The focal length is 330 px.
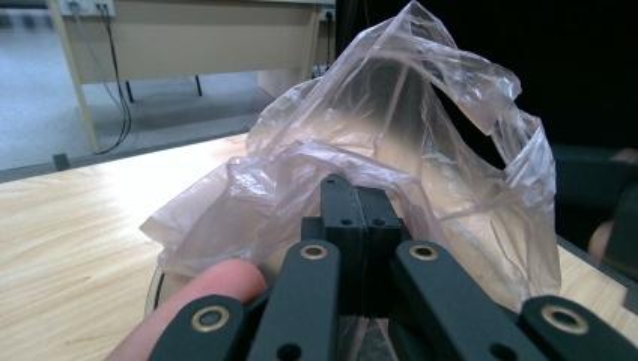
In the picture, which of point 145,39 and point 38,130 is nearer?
point 145,39

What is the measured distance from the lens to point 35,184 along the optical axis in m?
0.383

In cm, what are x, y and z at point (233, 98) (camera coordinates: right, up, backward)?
(-56.7, 54.9, -217.5)

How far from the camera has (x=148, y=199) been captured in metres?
0.392

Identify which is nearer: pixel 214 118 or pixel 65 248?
pixel 65 248

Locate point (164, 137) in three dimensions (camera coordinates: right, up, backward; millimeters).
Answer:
(-791, 221, -1669)

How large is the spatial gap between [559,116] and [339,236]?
98.1cm

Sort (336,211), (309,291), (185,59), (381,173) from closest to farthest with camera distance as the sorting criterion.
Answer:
(309,291)
(336,211)
(381,173)
(185,59)

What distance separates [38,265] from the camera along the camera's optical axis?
11.84 inches

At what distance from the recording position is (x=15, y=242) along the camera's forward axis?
31.7 cm

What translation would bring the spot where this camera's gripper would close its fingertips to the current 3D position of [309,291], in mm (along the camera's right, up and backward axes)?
(-11, -13, 53)

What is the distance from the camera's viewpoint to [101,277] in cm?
30.0

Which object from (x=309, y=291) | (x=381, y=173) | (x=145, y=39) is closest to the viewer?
(x=309, y=291)

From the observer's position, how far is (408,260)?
0.070 m

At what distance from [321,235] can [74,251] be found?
33.8 centimetres

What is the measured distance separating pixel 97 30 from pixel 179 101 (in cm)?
78.7

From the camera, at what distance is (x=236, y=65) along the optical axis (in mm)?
1679

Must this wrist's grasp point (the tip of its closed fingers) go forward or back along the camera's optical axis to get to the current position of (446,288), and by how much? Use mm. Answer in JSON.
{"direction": "back", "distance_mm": 52}

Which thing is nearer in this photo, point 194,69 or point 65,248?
point 65,248

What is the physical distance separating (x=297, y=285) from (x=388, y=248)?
30 millimetres

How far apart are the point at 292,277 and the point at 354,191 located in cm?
5.0

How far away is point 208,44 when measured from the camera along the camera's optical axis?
153.2 centimetres

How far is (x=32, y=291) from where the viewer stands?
0.920 ft

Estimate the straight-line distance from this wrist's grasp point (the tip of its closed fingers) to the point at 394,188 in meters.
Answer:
0.020

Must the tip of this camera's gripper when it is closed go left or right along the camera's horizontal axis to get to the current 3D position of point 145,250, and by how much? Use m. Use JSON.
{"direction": "left", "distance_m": 0.187}

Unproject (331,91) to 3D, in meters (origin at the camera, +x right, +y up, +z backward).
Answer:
(0.006, 0.046, -0.168)

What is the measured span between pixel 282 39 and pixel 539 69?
127.8cm
